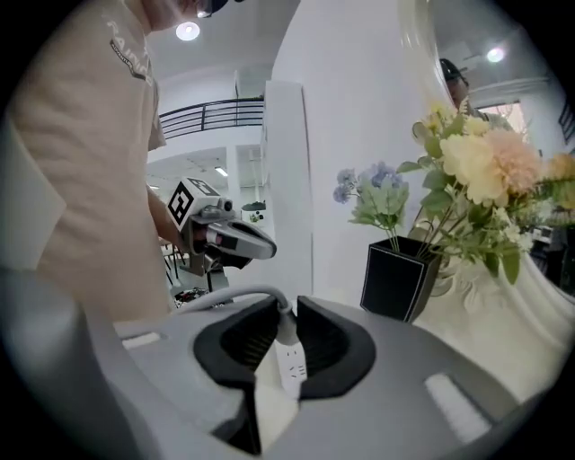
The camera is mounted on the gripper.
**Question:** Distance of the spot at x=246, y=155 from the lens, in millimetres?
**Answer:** 3175 millimetres

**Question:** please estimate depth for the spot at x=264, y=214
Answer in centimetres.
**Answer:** 193.2 centimetres

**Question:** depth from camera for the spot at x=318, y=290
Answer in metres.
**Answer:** 0.881 metres

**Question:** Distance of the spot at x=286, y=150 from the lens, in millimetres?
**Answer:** 777 millimetres

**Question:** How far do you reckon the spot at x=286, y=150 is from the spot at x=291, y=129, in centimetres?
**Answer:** 15.1 centimetres

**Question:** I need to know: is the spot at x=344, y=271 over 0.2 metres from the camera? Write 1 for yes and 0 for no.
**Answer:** 1

